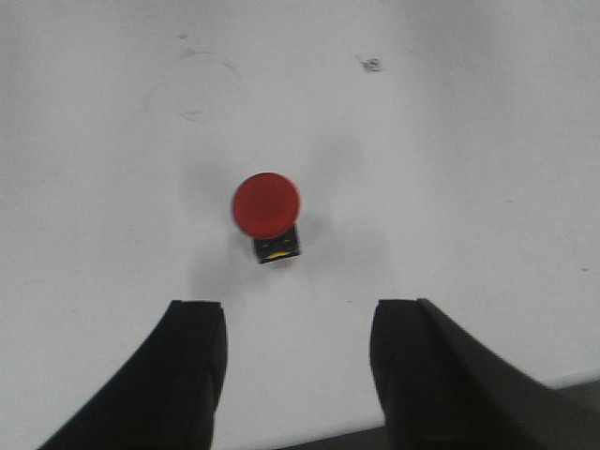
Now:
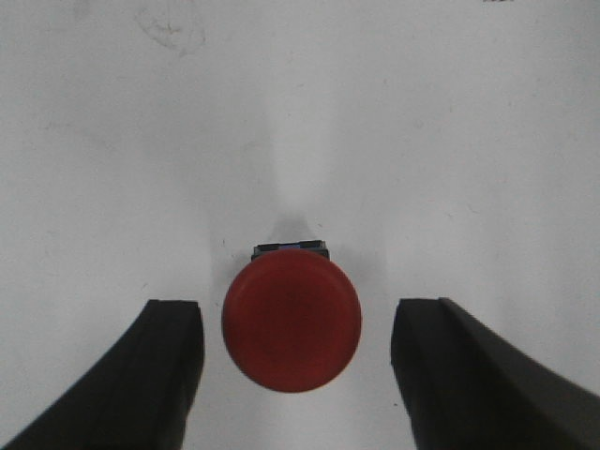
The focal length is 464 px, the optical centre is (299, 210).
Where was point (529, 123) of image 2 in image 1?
[406, 133]
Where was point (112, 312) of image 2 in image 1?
[170, 272]
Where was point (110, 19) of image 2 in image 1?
[161, 112]
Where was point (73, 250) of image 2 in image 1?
[145, 238]
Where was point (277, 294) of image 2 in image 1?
[257, 197]
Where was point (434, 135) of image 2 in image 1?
[351, 147]
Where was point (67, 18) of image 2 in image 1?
[138, 114]
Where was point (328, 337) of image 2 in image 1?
[284, 213]
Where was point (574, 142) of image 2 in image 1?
[435, 140]
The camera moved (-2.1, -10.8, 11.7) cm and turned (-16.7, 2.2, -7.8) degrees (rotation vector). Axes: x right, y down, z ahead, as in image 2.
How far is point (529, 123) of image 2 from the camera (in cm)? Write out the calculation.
Same point in image 1: (406, 133)
Lens distortion: small
With the camera's turn undone = (406, 133) rotated by (16.7, -2.2, 7.8) degrees = (416, 1)
Disparity in y = 1 - 123 = -122 px
Pixels from centre = 1 - 210 = -209 px
Depth = (focal length · move down - pixels from centre · move ahead) / disparity = (464 · (-10.8) - (-209) · 11.7) / (-122) = (-5011.2 - (-2445.3)) / (-122) = -2565.9 / (-122) = 21.0 cm
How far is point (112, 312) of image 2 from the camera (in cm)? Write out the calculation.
Same point in image 1: (170, 272)
Lens distortion: small
With the camera's turn undone = (170, 272) rotated by (16.7, -2.2, 7.8) degrees = (151, 116)
Disparity in y = 116 - 312 = -196 px
Pixels from centre = 116 - 210 = -94 px
Depth = (focal length · move down - pixels from centre · move ahead) / disparity = (464 · (-10.8) - (-94) · 11.7) / (-196) = (-5011.2 - (-1099.8)) / (-196) = -3911.4 / (-196) = 20.0 cm
